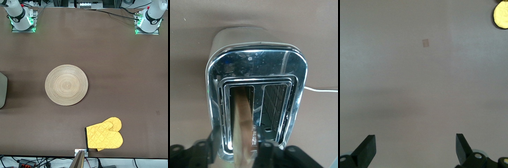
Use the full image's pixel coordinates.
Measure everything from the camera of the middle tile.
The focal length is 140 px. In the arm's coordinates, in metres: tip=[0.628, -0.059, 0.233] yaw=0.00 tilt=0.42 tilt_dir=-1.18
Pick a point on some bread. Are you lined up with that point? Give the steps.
Bread: at (240, 118)
Going straight down, the gripper lands at: (239, 133)
Error right in the picture ≈ 0.002 m
Error up in the picture ≈ 0.025 m
Picture right, in the arm's axes = (cos(yaw), sin(yaw)) = (cos(0.00), sin(0.00)) = (1.000, 0.000)
Picture up, in the arm's axes = (-sin(yaw), cos(yaw)) = (0.000, 1.000)
Move = error right · picture right + error up · picture up = 0.002 · (1.000, 0.000) + 0.025 · (0.000, 1.000) = (0.002, 0.025) m
Target = tip + move = (0.628, -0.059) + (0.002, 0.025) = (0.630, -0.034) m
Length of the move = √(0.002² + 0.025²) = 0.025 m
Lined up (within 0.02 m)? 0.025 ≥ 0.02, so no
